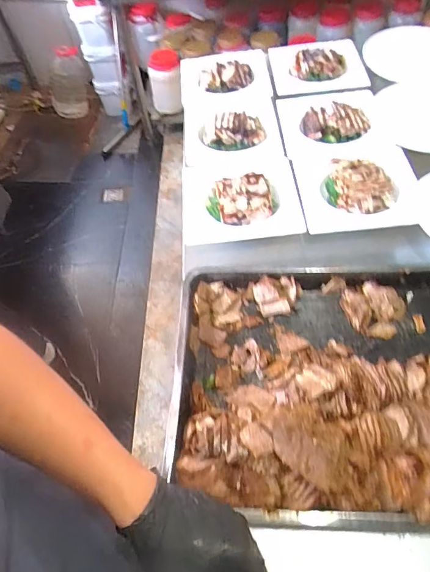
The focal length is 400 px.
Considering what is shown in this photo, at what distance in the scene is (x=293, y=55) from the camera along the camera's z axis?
1237 millimetres

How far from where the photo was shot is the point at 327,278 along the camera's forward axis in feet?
2.343

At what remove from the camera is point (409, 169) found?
879mm

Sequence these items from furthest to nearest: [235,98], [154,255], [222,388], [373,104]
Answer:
[154,255] → [235,98] → [373,104] → [222,388]

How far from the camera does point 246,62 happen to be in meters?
1.262

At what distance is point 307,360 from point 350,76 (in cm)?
87.0

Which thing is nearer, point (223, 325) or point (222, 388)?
point (222, 388)

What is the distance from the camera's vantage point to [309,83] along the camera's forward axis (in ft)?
3.720

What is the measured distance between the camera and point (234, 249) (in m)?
0.794

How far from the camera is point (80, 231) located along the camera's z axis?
206.3 cm

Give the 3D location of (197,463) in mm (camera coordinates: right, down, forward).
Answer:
(-23, 239, 535)

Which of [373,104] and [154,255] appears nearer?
[373,104]

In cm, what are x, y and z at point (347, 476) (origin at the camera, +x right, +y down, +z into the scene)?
(16.7, 24.0, 50.1)

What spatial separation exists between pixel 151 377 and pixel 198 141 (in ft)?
2.892

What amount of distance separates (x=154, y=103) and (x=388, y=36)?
68.78 inches

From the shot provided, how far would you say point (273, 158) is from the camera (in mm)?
928

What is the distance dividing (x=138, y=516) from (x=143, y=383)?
3.902ft

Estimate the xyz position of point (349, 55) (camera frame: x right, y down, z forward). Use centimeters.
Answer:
(41.0, -70.7, 121.6)

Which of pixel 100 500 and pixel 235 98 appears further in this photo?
pixel 235 98

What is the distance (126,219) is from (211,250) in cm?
141.8

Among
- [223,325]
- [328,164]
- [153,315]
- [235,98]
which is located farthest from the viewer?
[153,315]

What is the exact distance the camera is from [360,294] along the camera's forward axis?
69.2 cm

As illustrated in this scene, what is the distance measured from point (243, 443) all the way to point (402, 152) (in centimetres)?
77.1
